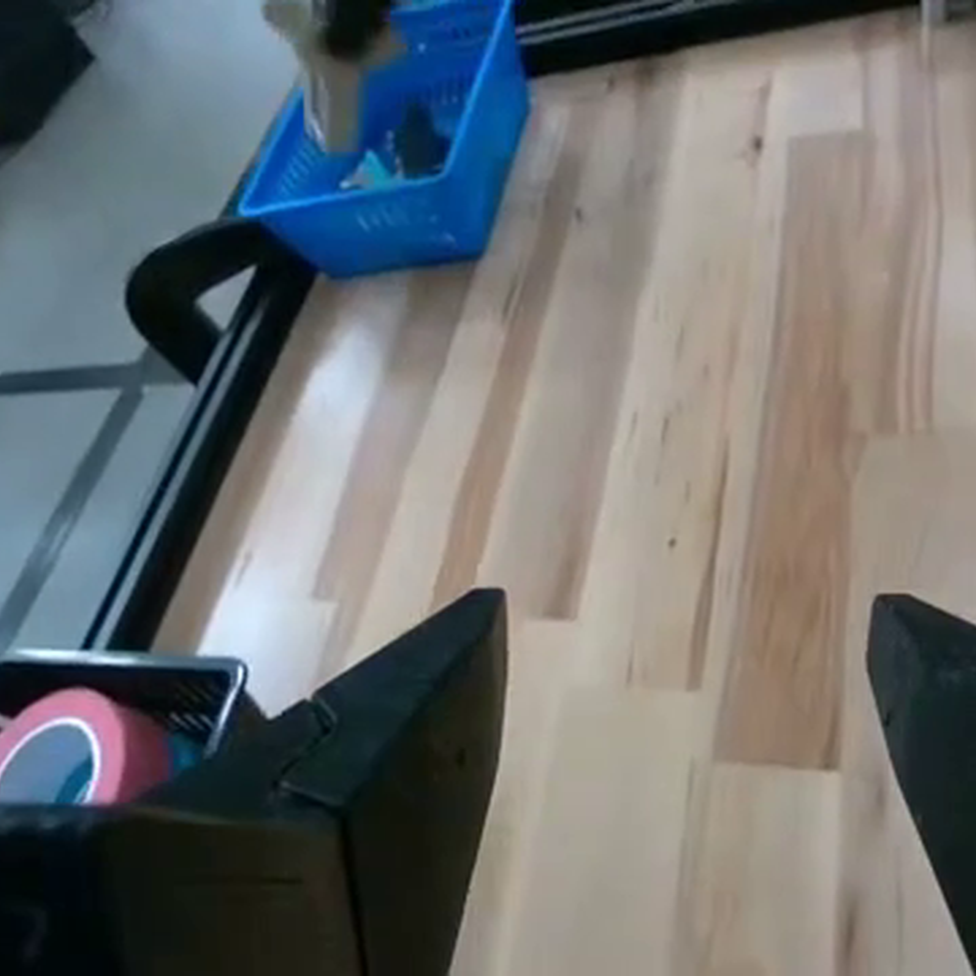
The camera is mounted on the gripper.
* **blue bin position in the image:** (399, 142)
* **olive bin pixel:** Not in frame.
